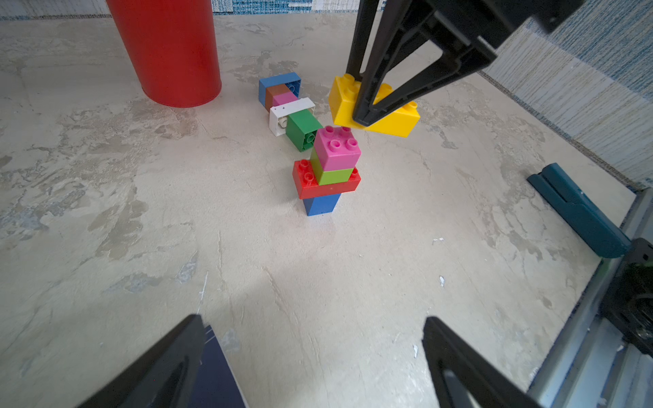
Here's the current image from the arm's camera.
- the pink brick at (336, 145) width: 34 mm
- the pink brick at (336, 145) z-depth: 184 mm
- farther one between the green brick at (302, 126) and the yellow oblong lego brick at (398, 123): The green brick
